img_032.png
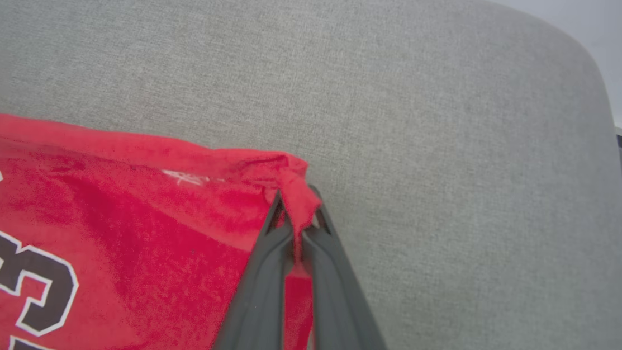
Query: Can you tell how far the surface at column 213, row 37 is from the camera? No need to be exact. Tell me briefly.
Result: 8 inches, roughly.
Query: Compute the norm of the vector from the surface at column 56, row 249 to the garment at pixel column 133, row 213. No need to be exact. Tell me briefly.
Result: Close to 2 inches.
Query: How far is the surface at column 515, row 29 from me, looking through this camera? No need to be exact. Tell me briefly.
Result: Close to 11 inches.
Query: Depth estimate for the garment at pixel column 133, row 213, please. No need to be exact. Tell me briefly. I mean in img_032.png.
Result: Approximately 6 inches.
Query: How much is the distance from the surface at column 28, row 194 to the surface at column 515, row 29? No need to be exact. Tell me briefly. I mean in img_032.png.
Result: Around 17 inches, point to point.
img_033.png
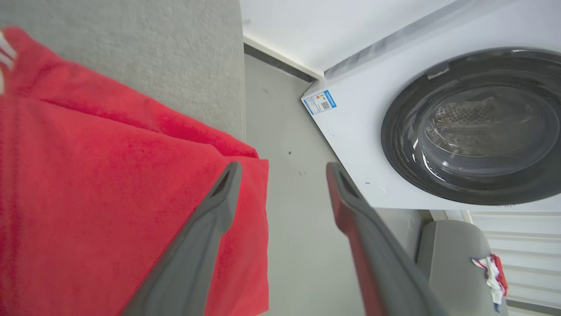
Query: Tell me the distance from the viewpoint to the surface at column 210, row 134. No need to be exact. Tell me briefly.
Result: Roughly 7 inches.
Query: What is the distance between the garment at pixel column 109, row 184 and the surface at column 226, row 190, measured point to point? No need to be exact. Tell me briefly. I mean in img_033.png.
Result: Looks like 3 inches.
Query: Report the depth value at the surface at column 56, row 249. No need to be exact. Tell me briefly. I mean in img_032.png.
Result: 6 inches.
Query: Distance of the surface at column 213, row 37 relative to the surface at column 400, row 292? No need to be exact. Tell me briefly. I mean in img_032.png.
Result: Just about 9 inches.
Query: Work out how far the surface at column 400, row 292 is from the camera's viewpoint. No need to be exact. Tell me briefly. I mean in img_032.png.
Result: About 7 inches from the camera.
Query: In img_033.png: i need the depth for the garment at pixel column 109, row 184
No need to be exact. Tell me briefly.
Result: It's roughly 5 inches from the lens.
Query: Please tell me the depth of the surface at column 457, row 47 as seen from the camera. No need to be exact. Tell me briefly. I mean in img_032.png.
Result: Maybe 10 inches.
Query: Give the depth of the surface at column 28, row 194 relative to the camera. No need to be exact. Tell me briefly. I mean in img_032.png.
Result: Depth: 6 inches.
